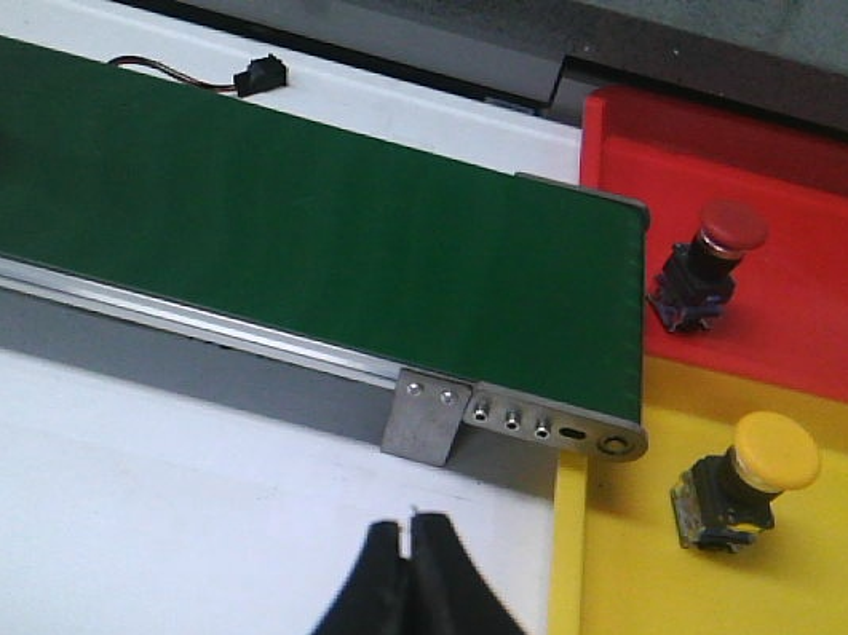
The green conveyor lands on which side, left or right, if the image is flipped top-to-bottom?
Left
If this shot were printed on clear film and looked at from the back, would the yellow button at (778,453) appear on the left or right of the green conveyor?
Left
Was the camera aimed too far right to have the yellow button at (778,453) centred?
No
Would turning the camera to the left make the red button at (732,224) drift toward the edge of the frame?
Yes
